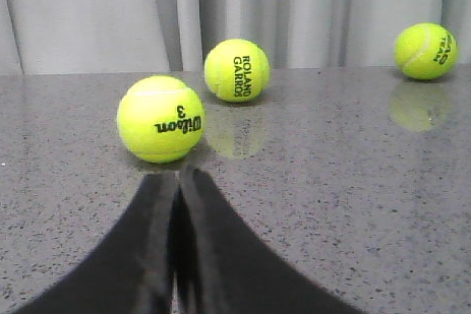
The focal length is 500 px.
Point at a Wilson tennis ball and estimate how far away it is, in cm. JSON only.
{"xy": [160, 116], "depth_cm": 36.3}
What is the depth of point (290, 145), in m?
0.419
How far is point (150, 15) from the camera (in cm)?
64.5
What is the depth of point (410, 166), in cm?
37.6
